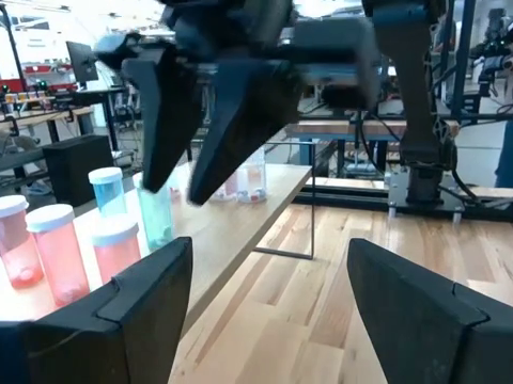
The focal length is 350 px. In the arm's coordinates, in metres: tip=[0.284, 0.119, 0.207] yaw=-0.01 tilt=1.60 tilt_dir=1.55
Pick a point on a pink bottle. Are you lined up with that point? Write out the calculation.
Pink bottle: pixel (49, 219)
Where the gripper would land if lowered straight down: below the image
Gap right in the image ≈ -0.128 m
Gap up in the image ≈ 0.092 m
Image right, in the arm's axes = (cos(yaw), sin(yaw)) = (cos(-0.01), sin(-0.01)) = (1.000, -0.010)
Image up, in the arm's axes = (-sin(yaw), cos(yaw)) = (0.010, 1.000)
Move = gap right × image right + gap up × image up = -0.128 × (1.000, -0.010) + 0.092 × (0.010, 1.000) = (-0.127, 0.093) m
New position = tip + move = (0.284, 0.119) + (-0.127, 0.093) = (0.157, 0.212) m
Length of the move = √((-0.127)² + 0.093²) = 0.157 m
Lined up (within 0.02 m)? 0.157 ≥ 0.02, so no
